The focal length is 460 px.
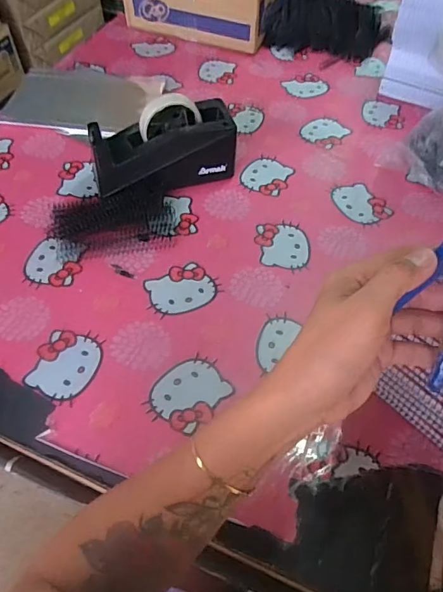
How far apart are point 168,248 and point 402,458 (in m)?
0.376

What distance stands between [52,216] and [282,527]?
0.490 m

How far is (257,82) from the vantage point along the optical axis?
0.868 meters

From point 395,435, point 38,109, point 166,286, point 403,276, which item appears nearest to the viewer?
point 403,276

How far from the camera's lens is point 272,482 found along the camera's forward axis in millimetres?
440

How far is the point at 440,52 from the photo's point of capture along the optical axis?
1.950 ft

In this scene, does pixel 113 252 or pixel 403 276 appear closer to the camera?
pixel 403 276

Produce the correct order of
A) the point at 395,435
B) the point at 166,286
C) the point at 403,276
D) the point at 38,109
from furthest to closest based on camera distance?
the point at 38,109, the point at 166,286, the point at 395,435, the point at 403,276

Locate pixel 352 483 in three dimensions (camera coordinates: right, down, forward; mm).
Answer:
(128, 183, 445)

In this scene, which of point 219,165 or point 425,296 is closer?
point 425,296

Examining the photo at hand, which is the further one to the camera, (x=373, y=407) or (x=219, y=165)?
(x=219, y=165)

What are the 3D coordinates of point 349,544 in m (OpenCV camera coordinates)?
(0.116, 0.226, 0.414)

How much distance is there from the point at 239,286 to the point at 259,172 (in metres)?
0.225

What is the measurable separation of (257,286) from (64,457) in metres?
0.294

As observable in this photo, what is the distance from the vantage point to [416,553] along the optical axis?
40.7cm

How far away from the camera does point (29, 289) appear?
0.570 metres

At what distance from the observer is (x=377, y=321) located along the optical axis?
24.9 centimetres

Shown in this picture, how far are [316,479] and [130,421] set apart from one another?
0.195 meters

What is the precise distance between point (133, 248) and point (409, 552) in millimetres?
458

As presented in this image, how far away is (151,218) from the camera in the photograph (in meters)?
0.645

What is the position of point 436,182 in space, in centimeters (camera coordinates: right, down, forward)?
(32.4, -17.1, 68.5)

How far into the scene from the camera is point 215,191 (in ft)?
2.237

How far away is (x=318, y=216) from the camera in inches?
25.85
